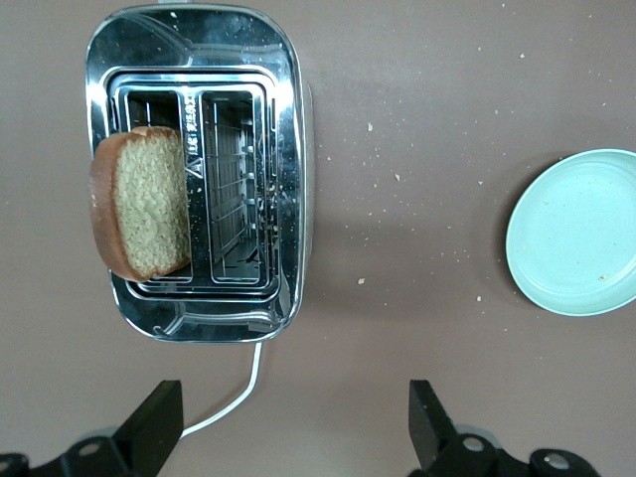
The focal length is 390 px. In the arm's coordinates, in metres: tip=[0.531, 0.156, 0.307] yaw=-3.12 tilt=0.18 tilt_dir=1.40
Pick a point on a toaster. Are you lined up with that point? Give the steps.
Toaster: at (209, 72)
Spot straight below the gripper: (321, 226)
Gap right in the image ≈ -0.067 m
Gap up in the image ≈ 0.147 m
Image right, in the arm's axes = (cos(yaw), sin(yaw)) = (cos(-3.12), sin(-3.12)) = (-1.000, -0.022)
Image up, in the arm's axes = (-sin(yaw), cos(yaw)) = (0.022, -1.000)
Move = gap right × image right + gap up × image up = -0.067 × (-1.000, -0.022) + 0.147 × (0.022, -1.000) = (0.070, -0.146) m
Goal = tip + move = (0.531, 0.156) + (0.070, -0.146) = (0.601, 0.010) m
Length of the move = √(0.070² + (-0.146)²) = 0.162 m
Lined up (within 0.02 m)? 0.162 ≥ 0.02, so no
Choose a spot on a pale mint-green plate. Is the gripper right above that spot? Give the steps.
Pale mint-green plate: at (570, 240)
Spot straight below the gripper: (321, 226)
Gap right in the image ≈ 0.302 m
Gap up in the image ≈ -0.021 m
Image right, in the arm's axes = (cos(yaw), sin(yaw)) = (cos(-3.12), sin(-3.12)) = (-1.000, -0.022)
Image up, in the arm's axes = (-sin(yaw), cos(yaw)) = (0.022, -1.000)
Move = gap right × image right + gap up × image up = 0.302 × (-1.000, -0.022) + (-0.021) × (0.022, -1.000) = (-0.302, 0.014) m
Goal = tip + move = (0.531, 0.156) + (-0.302, 0.014) = (0.229, 0.170) m
Length of the move = √((-0.302)² + 0.014²) = 0.302 m
Lined up (within 0.02 m)? 0.302 ≥ 0.02, so no
